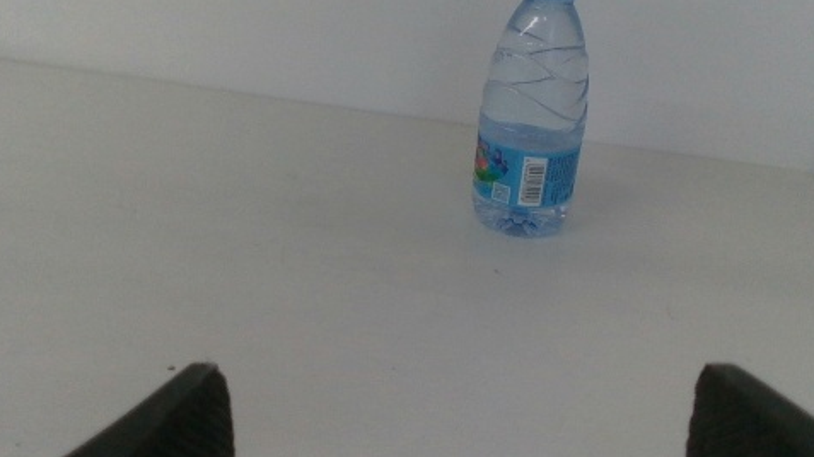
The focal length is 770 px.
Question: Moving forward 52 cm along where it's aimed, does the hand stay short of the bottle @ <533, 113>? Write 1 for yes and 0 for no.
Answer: 0

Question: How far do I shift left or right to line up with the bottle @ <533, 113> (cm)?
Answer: The left/right displacement of the bottle @ <533, 113> relative to the tool tip is 5.6 cm right.

